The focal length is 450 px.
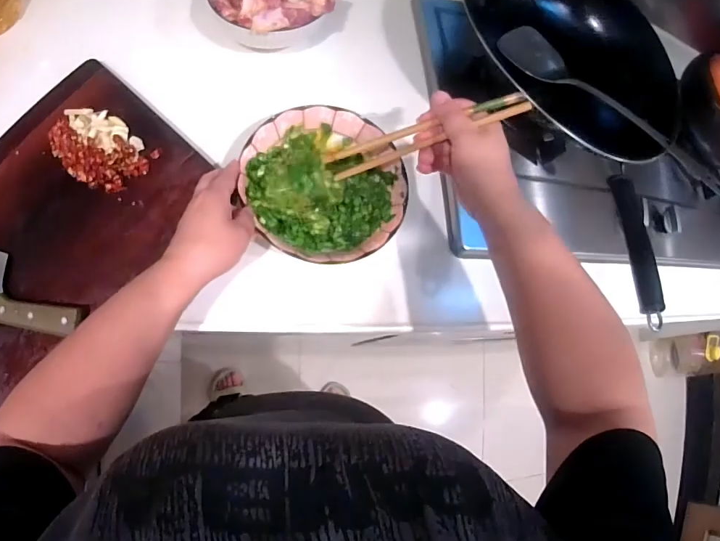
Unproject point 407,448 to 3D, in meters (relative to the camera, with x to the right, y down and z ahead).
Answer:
(0.029, 0.098, 0.233)

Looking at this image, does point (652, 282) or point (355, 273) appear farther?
point (355, 273)

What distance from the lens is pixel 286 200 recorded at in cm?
41.3

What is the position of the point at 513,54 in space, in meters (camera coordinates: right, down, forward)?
(0.207, -0.277, 0.508)

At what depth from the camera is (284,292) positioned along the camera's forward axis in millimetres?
469

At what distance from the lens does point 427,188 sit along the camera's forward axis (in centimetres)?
52.3

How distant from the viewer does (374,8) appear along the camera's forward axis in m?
0.571

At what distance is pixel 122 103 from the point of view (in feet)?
1.444

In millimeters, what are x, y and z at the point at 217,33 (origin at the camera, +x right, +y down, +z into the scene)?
(-175, -313, 503)

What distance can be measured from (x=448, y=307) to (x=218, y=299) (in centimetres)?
25.6

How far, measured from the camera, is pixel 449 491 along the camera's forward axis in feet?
0.678

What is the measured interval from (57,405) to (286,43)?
50.2cm

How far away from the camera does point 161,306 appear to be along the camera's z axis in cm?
31.2

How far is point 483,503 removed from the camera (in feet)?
0.664

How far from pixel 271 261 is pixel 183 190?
12.2 cm

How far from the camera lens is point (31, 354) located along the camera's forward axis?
355 mm

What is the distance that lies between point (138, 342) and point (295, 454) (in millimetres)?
147

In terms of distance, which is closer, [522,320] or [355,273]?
[522,320]

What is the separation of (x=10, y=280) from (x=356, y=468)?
0.403 m

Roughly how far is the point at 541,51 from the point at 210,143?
448 millimetres
